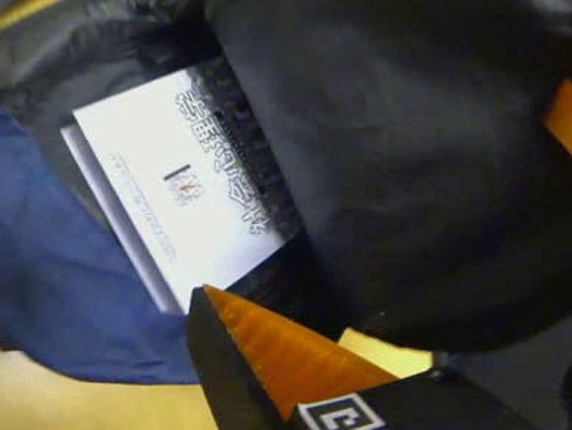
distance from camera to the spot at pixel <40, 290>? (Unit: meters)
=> ~0.271 meters.
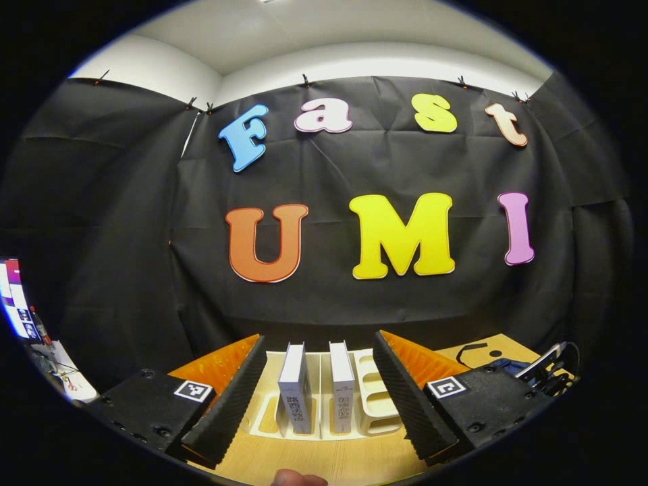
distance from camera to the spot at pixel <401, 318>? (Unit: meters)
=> ~0.634 meters.
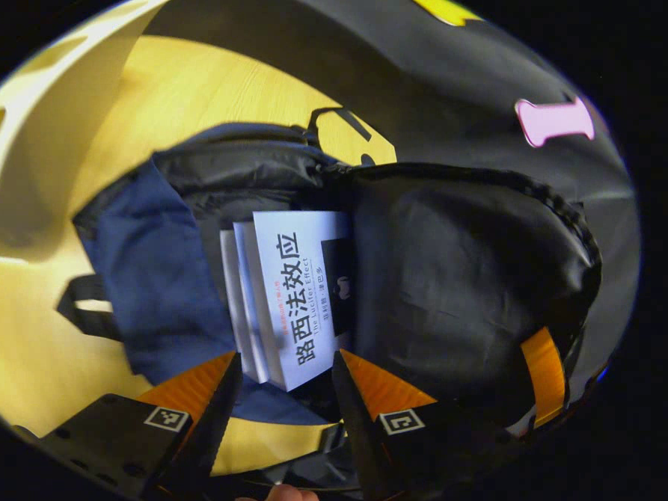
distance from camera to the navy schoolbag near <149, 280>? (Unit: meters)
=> ~0.158 meters.
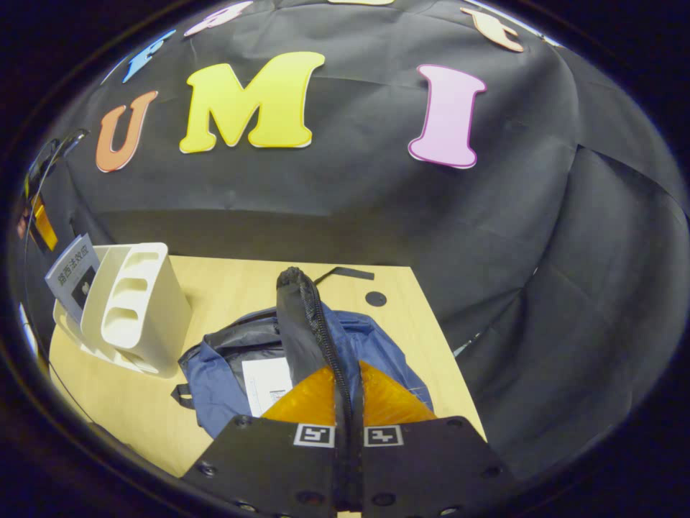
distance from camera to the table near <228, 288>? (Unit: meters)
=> ~0.562 meters.
